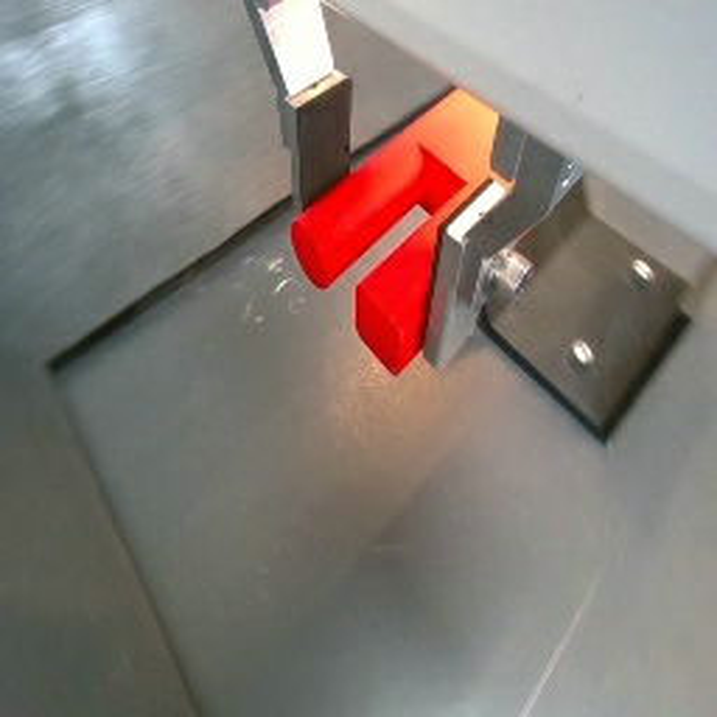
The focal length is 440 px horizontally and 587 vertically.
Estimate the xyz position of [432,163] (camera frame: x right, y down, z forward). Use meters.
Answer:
(0.031, -0.055, 0.164)

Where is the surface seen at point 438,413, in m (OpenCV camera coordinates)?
(0.048, 0.021, 0.238)

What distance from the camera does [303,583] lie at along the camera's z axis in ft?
0.64

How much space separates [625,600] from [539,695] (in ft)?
0.18

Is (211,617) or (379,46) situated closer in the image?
(211,617)

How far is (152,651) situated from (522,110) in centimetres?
18.4

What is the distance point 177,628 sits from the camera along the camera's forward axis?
18.6 cm

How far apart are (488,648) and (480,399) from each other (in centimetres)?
9.6

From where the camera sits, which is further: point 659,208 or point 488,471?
point 488,471

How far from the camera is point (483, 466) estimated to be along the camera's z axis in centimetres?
22.4

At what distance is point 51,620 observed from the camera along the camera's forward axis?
152mm

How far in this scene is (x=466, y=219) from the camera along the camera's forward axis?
10.9 centimetres

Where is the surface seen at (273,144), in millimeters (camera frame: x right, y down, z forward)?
(-53, -112, 300)

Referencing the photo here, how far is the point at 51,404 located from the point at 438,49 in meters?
0.23

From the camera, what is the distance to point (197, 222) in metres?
0.28

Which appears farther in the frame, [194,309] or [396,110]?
[396,110]

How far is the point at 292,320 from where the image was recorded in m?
0.27

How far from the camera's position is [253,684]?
0.18m

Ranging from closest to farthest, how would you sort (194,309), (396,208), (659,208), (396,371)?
(659,208) < (396,371) < (396,208) < (194,309)

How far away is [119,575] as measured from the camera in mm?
181

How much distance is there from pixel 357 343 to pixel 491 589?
122mm

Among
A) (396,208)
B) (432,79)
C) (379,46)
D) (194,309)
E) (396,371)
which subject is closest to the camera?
(396,371)

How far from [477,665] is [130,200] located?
10.16 inches
